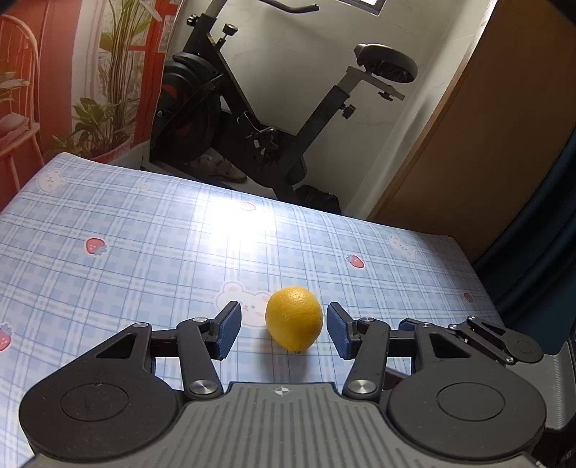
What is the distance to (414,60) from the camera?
79.4 cm

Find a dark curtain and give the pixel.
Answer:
(547, 251)

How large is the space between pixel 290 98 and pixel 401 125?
478mm

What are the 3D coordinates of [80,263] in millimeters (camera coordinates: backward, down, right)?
(-217, 19, -219)

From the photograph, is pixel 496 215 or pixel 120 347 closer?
pixel 120 347

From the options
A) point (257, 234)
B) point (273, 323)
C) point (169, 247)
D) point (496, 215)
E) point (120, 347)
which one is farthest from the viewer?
point (496, 215)

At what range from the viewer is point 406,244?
45.5 cm

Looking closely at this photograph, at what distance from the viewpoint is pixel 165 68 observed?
76.6 centimetres

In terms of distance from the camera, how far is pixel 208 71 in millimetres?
764

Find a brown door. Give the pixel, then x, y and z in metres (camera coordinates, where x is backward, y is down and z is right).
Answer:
(486,136), at (-0.414, -0.224, 0.407)

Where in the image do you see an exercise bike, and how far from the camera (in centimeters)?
(287,161), 92.3 centimeters

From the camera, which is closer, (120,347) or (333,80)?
(120,347)

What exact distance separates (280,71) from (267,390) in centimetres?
117.0

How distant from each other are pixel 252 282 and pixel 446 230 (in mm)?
513

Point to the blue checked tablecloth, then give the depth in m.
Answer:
(144,251), 0.262 m

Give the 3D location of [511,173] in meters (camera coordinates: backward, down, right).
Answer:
(-0.432, -0.159, 0.494)

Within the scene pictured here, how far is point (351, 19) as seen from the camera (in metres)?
0.762

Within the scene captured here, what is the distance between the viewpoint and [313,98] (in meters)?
1.003

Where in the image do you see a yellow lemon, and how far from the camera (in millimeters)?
(294,318), 218 millimeters

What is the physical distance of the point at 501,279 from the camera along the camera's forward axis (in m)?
0.522

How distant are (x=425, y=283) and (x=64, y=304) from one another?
48.1cm

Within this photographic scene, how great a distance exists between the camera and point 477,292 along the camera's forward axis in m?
0.441
